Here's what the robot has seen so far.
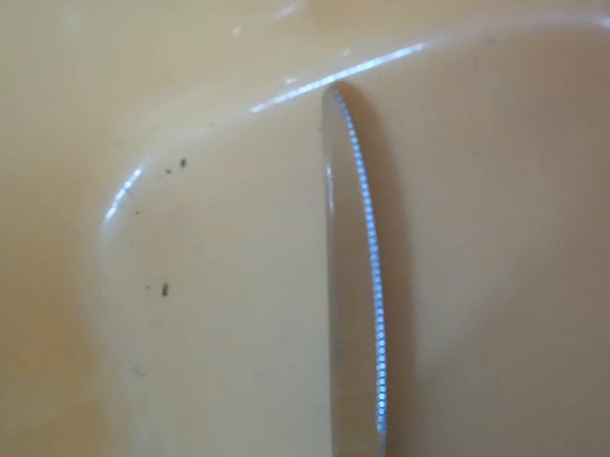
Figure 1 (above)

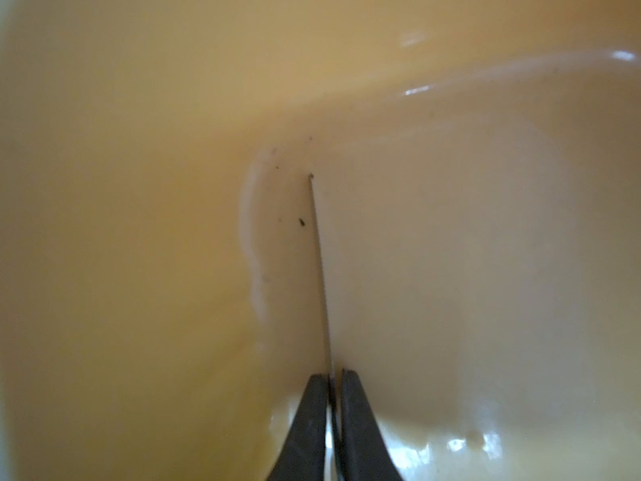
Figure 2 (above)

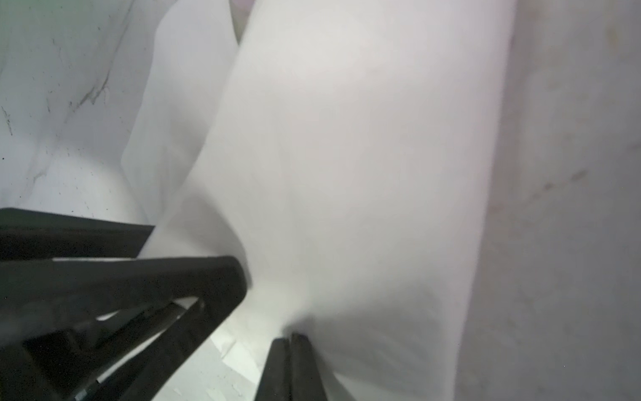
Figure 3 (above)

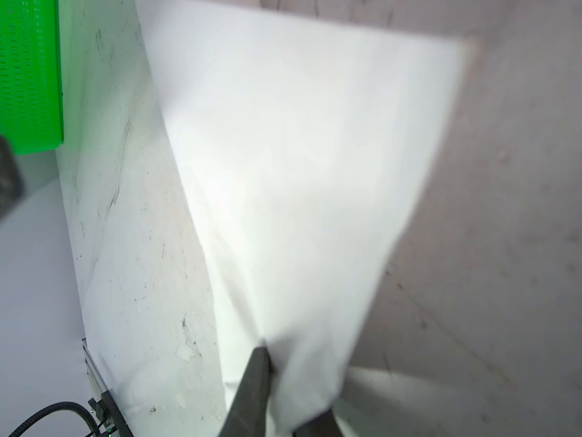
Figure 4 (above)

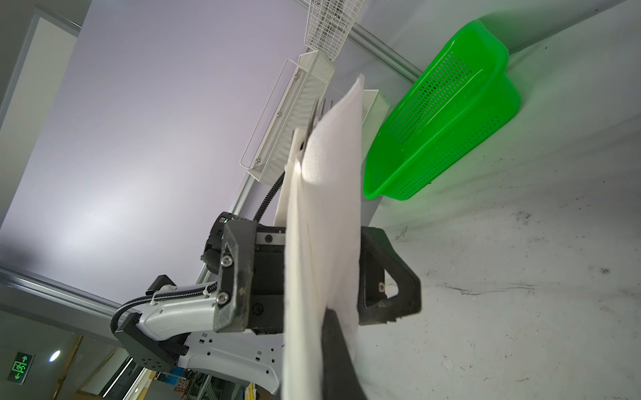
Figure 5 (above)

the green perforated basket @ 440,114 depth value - 23.4 inches
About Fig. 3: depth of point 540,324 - 2.8 inches
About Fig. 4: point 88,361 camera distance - 20.7 inches
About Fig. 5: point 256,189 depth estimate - 27.0 inches
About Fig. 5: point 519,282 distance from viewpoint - 11.1 inches
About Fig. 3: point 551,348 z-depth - 2.8 inches
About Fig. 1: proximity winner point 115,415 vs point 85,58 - point 85,58
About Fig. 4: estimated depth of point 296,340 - 3.7 inches
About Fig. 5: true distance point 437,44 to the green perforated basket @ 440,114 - 6.6 inches
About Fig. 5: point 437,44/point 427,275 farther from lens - point 437,44
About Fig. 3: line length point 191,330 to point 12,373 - 1.6 inches
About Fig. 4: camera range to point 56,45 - 12.5 inches
